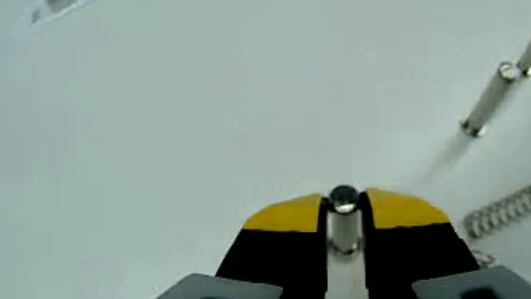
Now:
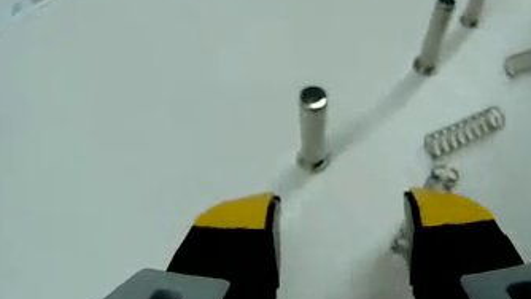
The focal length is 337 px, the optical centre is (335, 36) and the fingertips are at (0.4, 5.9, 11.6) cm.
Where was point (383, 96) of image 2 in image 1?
[425, 159]
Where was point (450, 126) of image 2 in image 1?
[492, 205]
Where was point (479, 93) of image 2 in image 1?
[526, 158]
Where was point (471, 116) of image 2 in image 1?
[514, 194]
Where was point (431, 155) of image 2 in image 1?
[471, 235]
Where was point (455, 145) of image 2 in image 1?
[496, 224]
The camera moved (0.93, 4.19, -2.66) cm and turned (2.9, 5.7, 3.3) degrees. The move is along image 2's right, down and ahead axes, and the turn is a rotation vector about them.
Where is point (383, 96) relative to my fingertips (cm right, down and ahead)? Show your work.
Same point in image 1: (425, 159)
Lens distortion: too large to triangulate
Depth by eye ≈ 20.8 cm
Right of the camera = (x - centre x) × depth / focal length = (383 - 335) × 20.8 / 337 = 3.0 cm
Down from the camera = (y - centre y) × depth / focal length = (96 - 36) × 20.8 / 337 = 3.7 cm
From the fingertips = (right, down, depth) - fingertips = (3.0, 3.7, 20.8) - (0.4, 5.9, 11.6) = (2.6, -2.2, 9.2) cm
Would the fingertips close on that exact spot? no
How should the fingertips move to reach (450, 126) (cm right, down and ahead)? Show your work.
Same point in image 1: (492, 205)
Lens distortion: too large to triangulate
Depth by eye ≈ 18.0 cm
Right of the camera ≈ 6.6 cm
Down from the camera ≈ 5.1 cm
From the fingertips = (right, down, depth) - fingertips = (6.6, 5.1, 18.0) - (0.4, 5.9, 11.6) = (6.2, -0.8, 6.4) cm
Would the fingertips close on that exact spot? no
